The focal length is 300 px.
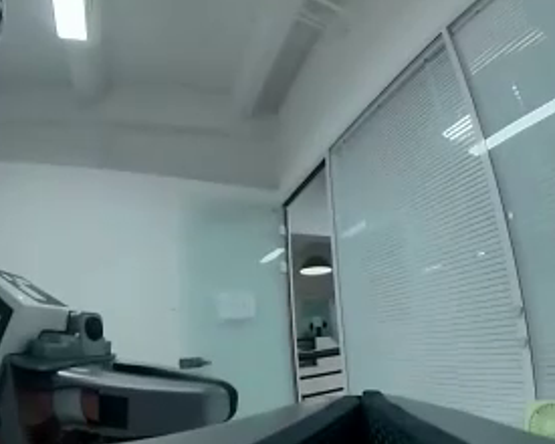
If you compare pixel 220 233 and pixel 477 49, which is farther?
pixel 220 233

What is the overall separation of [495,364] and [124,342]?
7.189 ft

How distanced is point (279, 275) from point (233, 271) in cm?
37.3

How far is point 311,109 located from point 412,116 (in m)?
1.132

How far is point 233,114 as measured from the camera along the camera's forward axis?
2.997 meters

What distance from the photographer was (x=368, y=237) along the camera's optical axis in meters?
1.454

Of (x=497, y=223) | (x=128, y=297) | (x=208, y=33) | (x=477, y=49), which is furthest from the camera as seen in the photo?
(x=208, y=33)

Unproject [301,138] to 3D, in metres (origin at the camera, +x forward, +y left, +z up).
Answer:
(2.380, -0.174, 0.659)

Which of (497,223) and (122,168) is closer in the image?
(497,223)

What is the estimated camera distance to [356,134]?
1.680 m

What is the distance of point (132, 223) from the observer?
7.602 feet

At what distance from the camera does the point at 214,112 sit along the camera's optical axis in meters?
2.942

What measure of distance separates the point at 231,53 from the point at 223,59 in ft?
0.322

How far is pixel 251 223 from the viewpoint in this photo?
2574mm

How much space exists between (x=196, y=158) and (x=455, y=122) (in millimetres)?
2189

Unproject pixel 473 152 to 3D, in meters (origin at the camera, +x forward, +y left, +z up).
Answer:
(0.907, -0.667, 0.259)

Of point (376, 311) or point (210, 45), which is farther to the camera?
point (210, 45)

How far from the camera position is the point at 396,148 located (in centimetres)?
132.3

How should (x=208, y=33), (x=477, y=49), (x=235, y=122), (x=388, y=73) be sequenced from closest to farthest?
(x=477, y=49), (x=388, y=73), (x=208, y=33), (x=235, y=122)

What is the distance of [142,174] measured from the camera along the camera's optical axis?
97.25 inches

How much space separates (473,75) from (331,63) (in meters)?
1.299

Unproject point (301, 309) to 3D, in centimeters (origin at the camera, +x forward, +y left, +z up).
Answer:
(242.6, -18.0, -71.3)

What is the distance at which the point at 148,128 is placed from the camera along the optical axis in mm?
2691
